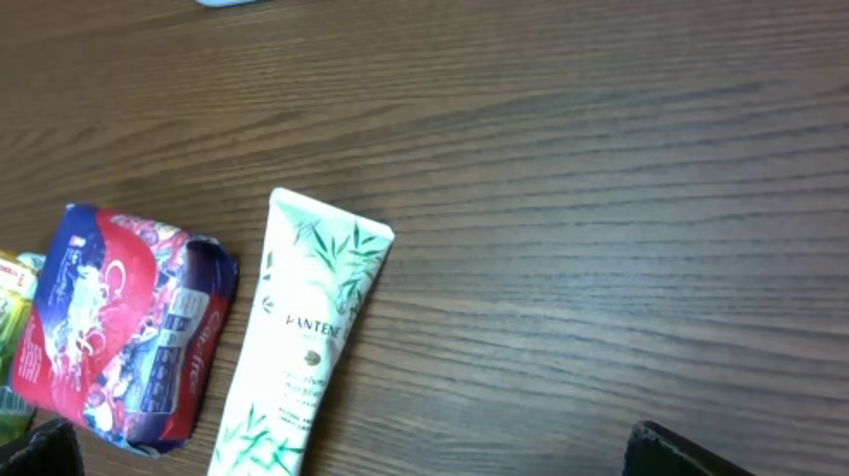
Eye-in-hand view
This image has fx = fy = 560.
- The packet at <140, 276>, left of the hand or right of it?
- Left
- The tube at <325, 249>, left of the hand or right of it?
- Left
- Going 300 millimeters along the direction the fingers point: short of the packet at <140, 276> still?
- Nope
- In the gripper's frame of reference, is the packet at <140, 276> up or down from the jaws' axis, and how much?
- 3.0 inches down
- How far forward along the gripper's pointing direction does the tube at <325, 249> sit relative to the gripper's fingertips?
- Approx. 8.0 inches
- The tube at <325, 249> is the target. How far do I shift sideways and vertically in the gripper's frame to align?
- 0.6 inches left, 2.2 inches down
